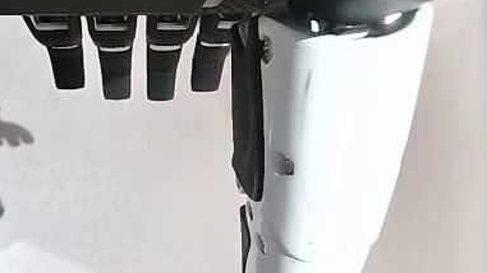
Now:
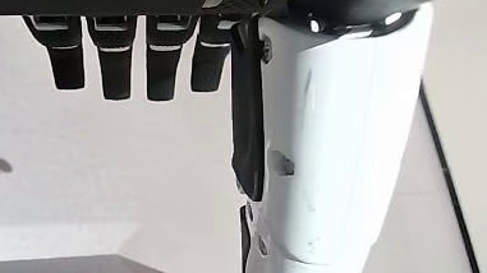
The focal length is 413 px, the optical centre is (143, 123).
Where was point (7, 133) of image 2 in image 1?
[74, 151]
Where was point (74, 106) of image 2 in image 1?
[146, 151]
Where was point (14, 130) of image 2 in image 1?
[82, 151]
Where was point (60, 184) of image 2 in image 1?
[102, 222]
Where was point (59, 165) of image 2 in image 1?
[108, 203]
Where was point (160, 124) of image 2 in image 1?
[220, 204]
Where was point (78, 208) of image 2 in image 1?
[108, 255]
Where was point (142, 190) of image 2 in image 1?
[177, 264]
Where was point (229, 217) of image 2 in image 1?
out of view
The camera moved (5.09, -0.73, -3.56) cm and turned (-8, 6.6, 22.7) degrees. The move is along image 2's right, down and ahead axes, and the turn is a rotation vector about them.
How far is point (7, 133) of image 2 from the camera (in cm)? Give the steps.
In image 1: (74, 151)
Lens distortion: small
Without the rotation = (74, 151) rotated by (8, -6.6, -22.7) degrees = (31, 129)
Shift in x = 31 − 7 = 24 px
Pixels from centre = 31 − 143 = -112 px
Depth = (focal length × move right − pixels from centre × move ahead) / shift = (413 × 5.09 − (-112) × (-3.56)) / 24 = (2102.17 − 398.72) / 24 = 1703.45 / 24 = 71.0 cm
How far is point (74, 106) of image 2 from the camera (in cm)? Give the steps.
In image 1: (146, 151)
Lens distortion: small
Without the rotation = (146, 151) rotated by (8, -6.6, -22.7) degrees = (99, 101)
Shift in x = 99 − 74 = 25 px
Pixels from centre = 99 − 143 = -44 px
Depth = (focal length × move right − pixels from centre × move ahead) / shift = (413 × 5.09 − (-44) × (-3.56)) / 25 = (2102.17 − 156.64) / 25 = 1945.53 / 25 = 77.8 cm
